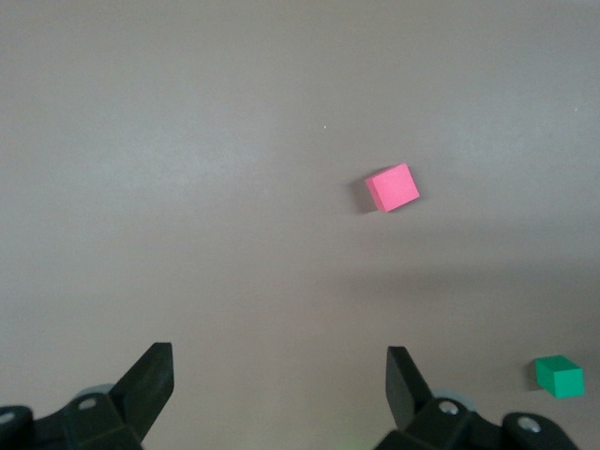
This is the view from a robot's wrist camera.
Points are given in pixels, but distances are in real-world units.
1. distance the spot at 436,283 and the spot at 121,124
62cm
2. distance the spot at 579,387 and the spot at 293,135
66cm
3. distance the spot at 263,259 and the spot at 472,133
42cm
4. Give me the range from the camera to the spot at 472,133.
62cm
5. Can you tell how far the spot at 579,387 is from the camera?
62cm
